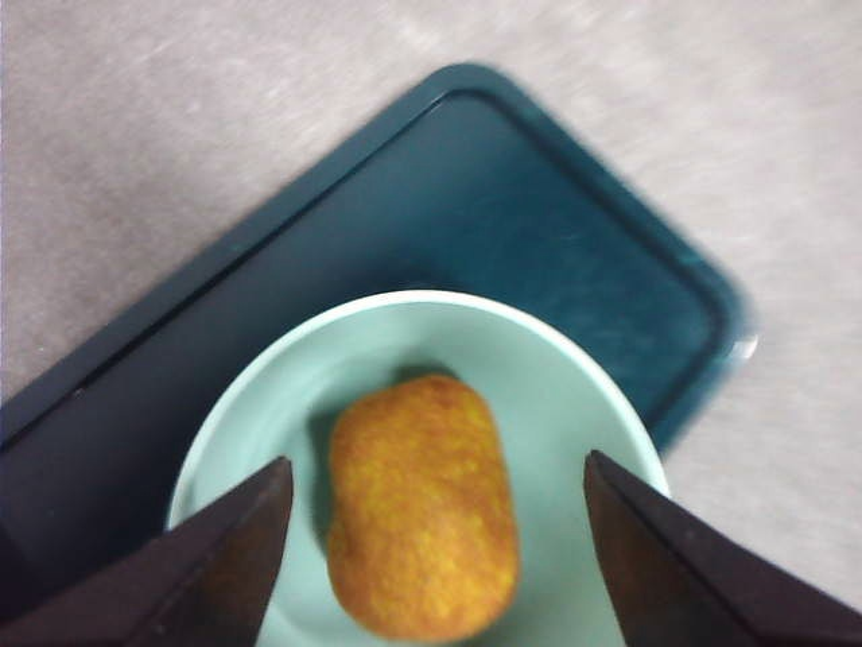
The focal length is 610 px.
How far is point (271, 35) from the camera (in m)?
0.252
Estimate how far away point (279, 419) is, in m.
0.182
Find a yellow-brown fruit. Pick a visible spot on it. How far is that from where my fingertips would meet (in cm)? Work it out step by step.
Where the fingertips would meet: pixel (446, 471), depth ~ 12.3 cm
Yellow-brown fruit: pixel (424, 506), depth ~ 16.1 cm
Ahead = object depth - fingertip depth = 16.1 - 12.3 = 3.8 cm
Right of the fingertips ~ -0.5 cm
Down from the fingertips ~ 1.8 cm
Total distance = sqrt(ahead**2 + right**2 + down**2) = sqrt(3.8**2 + (-0.5)**2 + 1.8**2) = 4.2 cm
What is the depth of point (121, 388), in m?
0.201
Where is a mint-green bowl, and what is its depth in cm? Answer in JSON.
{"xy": [566, 391], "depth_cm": 17.7}
